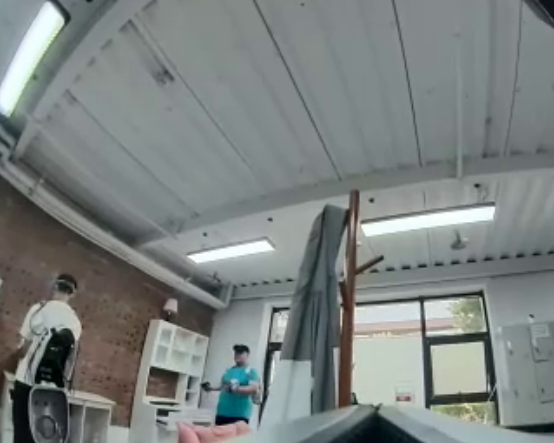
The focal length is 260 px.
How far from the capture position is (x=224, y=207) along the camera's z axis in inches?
130.74

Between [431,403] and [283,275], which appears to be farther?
[283,275]

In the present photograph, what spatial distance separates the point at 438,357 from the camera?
2896 mm

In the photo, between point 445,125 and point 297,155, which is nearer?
point 445,125

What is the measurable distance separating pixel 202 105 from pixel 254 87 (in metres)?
0.475

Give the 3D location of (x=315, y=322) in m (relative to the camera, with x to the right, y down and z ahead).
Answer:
(0.087, 0.252, 0.629)

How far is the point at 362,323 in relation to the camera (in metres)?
3.790

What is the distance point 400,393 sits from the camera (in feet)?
9.199

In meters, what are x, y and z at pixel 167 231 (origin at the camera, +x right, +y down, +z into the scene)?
(-1.486, 0.105, 3.737)

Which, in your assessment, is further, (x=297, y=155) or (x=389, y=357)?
(x=389, y=357)

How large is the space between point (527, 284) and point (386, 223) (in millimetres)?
2724

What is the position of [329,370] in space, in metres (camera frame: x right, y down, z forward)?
(0.106, 0.356, 0.556)

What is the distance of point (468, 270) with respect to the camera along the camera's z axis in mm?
3135

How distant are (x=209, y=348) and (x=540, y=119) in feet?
19.521

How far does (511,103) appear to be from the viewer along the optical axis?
144.2cm

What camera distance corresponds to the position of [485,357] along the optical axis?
2504 mm

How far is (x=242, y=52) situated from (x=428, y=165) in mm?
1743

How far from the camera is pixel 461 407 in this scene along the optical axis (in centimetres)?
231.2

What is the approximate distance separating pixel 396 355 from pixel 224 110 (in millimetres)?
3640

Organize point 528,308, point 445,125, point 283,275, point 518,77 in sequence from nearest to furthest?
point 518,77, point 445,125, point 528,308, point 283,275

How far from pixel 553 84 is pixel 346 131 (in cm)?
166.0

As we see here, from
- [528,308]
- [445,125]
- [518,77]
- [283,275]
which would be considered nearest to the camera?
[518,77]

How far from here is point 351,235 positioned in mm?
780
